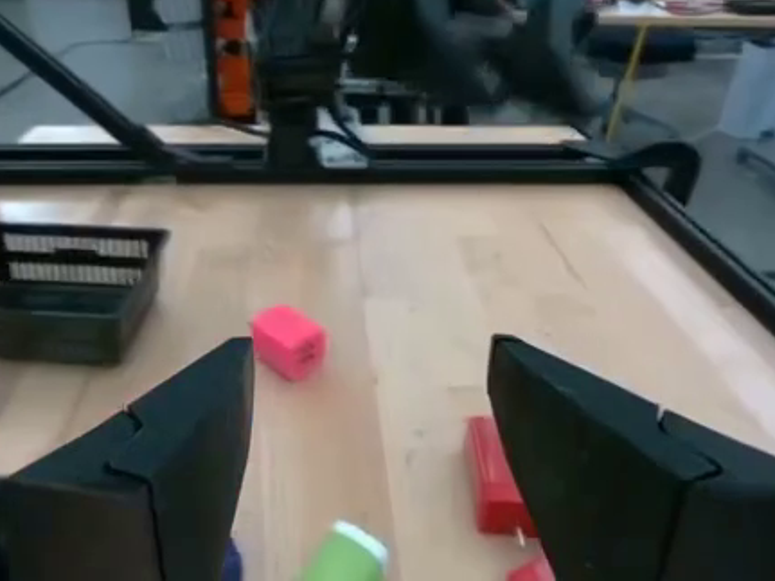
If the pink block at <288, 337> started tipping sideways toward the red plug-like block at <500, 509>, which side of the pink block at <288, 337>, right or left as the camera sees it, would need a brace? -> Right
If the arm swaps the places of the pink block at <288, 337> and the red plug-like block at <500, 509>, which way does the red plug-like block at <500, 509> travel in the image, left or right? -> Left
